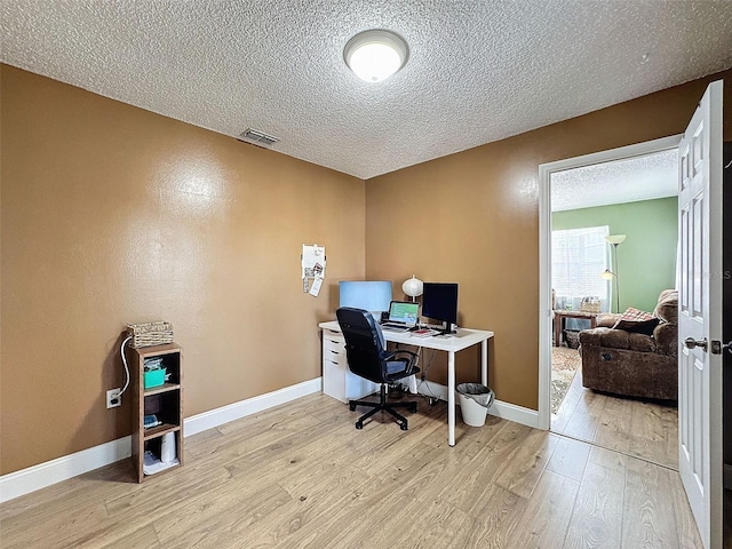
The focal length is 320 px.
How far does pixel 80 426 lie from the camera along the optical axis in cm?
203

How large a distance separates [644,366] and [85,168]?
4908 millimetres

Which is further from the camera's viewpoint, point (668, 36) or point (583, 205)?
point (583, 205)

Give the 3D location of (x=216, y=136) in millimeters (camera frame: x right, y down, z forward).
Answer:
(-1252, -1156, 2652)

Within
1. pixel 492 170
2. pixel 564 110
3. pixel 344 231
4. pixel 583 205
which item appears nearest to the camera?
pixel 564 110

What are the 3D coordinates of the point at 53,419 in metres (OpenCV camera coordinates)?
(-1.92, 0.89, 1.94)

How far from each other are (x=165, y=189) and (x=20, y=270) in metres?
0.97

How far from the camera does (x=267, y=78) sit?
6.33 feet

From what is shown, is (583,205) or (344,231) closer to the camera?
(344,231)

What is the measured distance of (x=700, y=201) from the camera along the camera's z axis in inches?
60.2

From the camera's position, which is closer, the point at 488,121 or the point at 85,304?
the point at 85,304

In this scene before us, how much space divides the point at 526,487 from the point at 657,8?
2.53 metres

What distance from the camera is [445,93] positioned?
208cm

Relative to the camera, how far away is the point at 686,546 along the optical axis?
57.4 inches

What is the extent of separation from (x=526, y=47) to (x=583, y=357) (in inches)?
122

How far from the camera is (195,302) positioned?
8.35 feet

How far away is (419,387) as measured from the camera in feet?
10.9

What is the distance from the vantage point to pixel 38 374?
1.90 metres

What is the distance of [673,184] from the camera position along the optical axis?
14.3ft

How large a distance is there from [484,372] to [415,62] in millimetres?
2427

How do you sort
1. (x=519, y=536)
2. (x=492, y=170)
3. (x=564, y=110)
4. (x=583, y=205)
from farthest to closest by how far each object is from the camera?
1. (x=583, y=205)
2. (x=492, y=170)
3. (x=564, y=110)
4. (x=519, y=536)

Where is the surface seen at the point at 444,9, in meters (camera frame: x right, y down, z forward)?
(0.36, -1.20, 1.44)

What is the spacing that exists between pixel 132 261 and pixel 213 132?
122 cm
